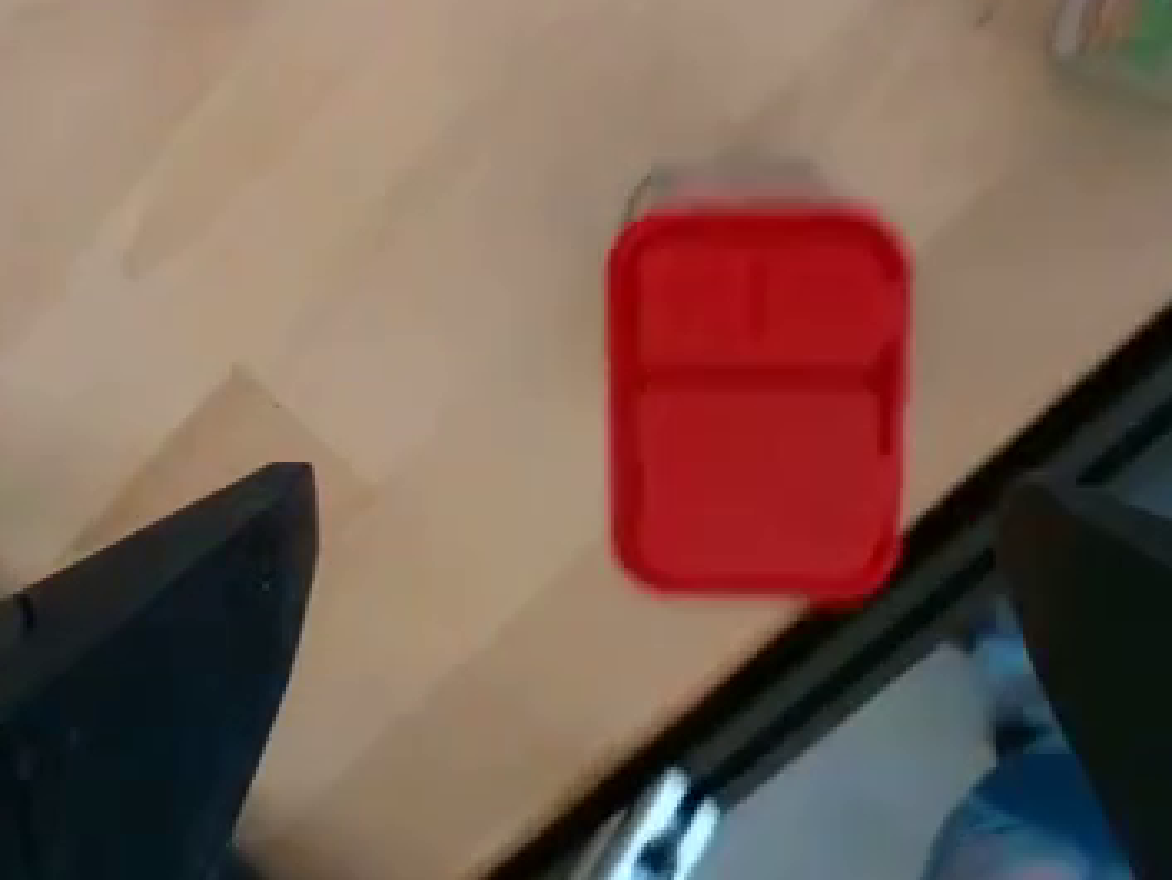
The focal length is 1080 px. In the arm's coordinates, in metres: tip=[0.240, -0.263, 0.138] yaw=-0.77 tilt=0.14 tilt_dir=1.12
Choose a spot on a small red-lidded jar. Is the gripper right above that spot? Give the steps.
Small red-lidded jar: at (761, 277)
Spot straight below the gripper: (637, 360)
Gap right in the picture ~ 0.019 m
Gap up in the picture ~ 0.013 m
Picture right, in the arm's axes = (cos(yaw), sin(yaw)) = (cos(-0.77), sin(-0.77)) = (0.718, -0.696)
Picture up, in the arm's axes = (-sin(yaw), cos(yaw)) = (0.696, 0.718)
Move = gap right * picture right + gap up * picture up = 0.019 * (0.718, -0.696) + 0.013 * (0.696, 0.718) = (0.023, -0.004) m
Target = tip + move = (0.240, -0.263) + (0.023, -0.004) = (0.263, -0.267) m
Distance to move = sqrt(0.023**2 + (-0.004)**2) = 0.023 m
Lined up (within 0.02 m)? 0.023 >= 0.02, so no
